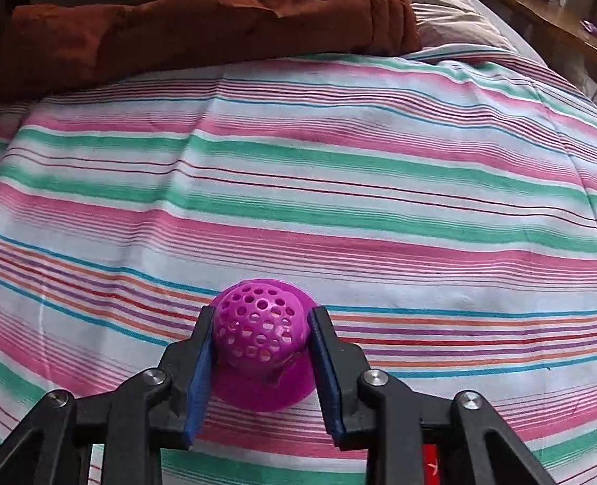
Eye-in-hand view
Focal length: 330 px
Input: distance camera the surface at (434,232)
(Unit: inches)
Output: approx. 6.9 inches
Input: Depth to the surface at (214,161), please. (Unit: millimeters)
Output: approx. 198 millimeters
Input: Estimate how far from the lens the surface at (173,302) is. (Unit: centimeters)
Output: approx. 15.1 centimeters
